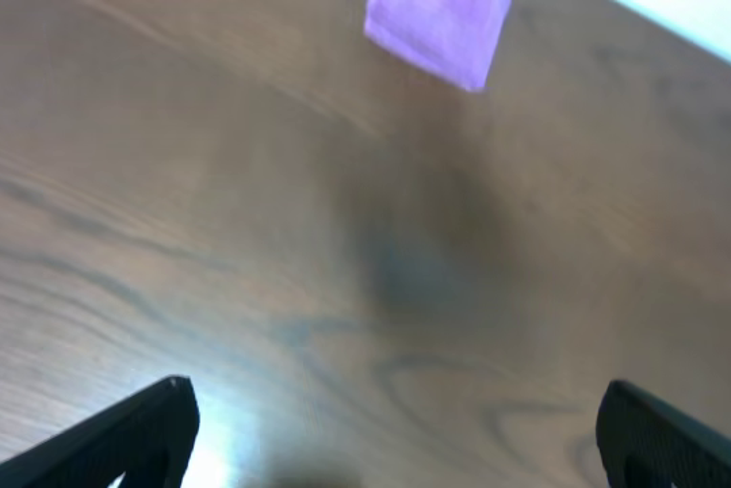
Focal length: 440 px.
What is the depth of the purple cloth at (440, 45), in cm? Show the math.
Physical size ≈ 13.0 cm
Edge pixels: (381, 45), (496, 45)
Size in the image = 496 - 381 = 115 px
Depth = focal length × physical size / size in the image = 440 × 13.0 / 115 = 49.7 cm
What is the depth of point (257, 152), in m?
0.428
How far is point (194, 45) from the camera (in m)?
0.440
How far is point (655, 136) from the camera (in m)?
0.546
